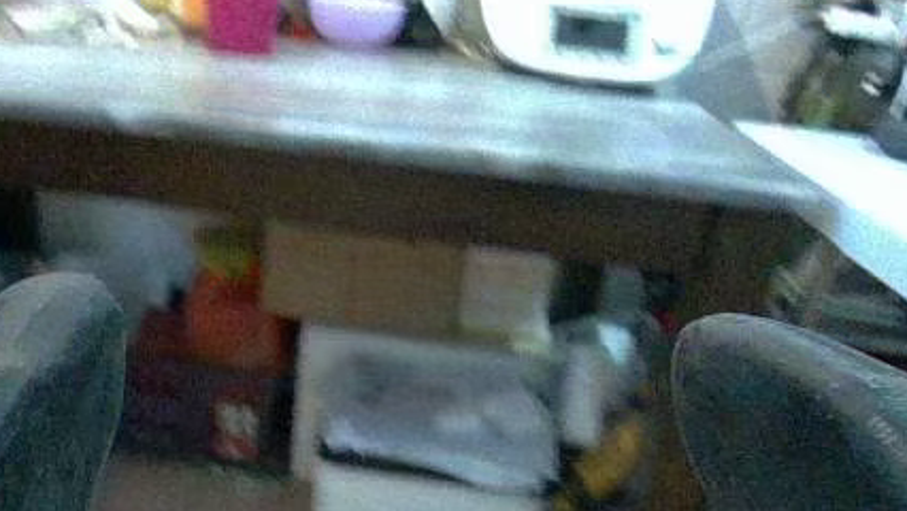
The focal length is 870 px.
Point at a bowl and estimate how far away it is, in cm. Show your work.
Location: (348, 15)
Endpoints: (310, 15), (403, 21)
Size in the image = sqrt((403 - 310)^2 + (21 - 15)^2) = 93 px
Actual size: about 12.8 cm
Depth = focal length * actual size / size in the image = 870 * 12.8 / 93 = 119.7 cm
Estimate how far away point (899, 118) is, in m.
0.991
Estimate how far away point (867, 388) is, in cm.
7.6
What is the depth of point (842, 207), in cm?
72.8
